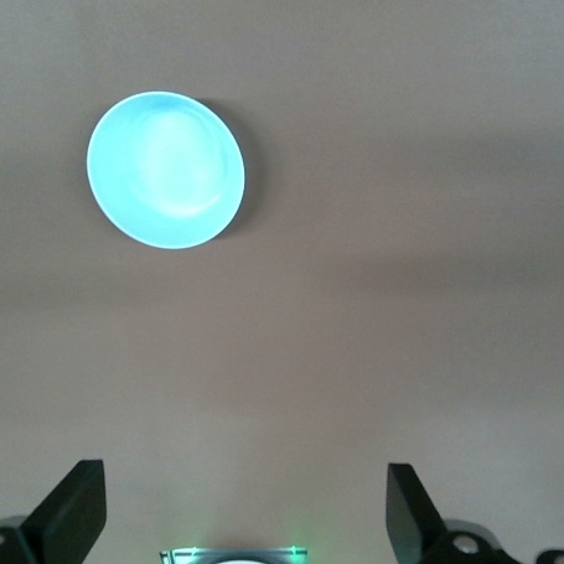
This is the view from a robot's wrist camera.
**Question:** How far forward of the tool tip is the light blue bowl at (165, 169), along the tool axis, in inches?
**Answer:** 10.4 in

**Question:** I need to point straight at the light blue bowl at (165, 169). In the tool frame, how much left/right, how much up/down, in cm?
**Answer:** Left 8.6 cm, then up 14.1 cm

